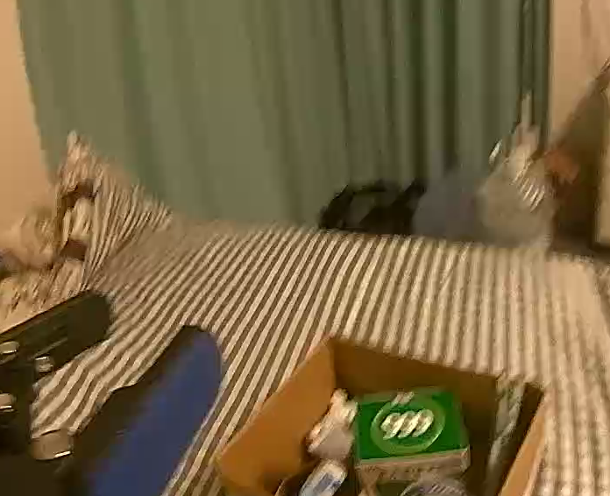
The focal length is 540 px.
The surface at [556, 102] has a depth from the camera of 79.4 inches.
The surface at [521, 321] has a depth from the camera of 24.7 inches.
The surface at [427, 119] has a depth from the camera of 91.8 inches.
The surface at [606, 276] has a depth from the camera of 26.5 inches.
The surface at [515, 420] has a depth from the camera of 16.3 inches.
The surface at [521, 187] has a depth from the camera of 64.3 inches.
The surface at [230, 384] has a depth from the camera of 25.1 inches.
The real-world distance between the surface at [606, 276] and the surface at [521, 321] is approximately 6.6 inches.
